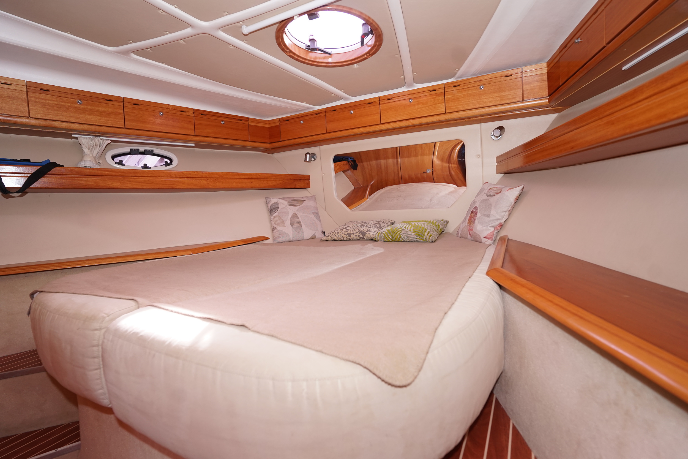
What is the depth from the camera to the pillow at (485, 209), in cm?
184.9
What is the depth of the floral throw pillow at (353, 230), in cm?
232.7
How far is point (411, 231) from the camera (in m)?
2.095
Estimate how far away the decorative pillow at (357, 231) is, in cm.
232.7
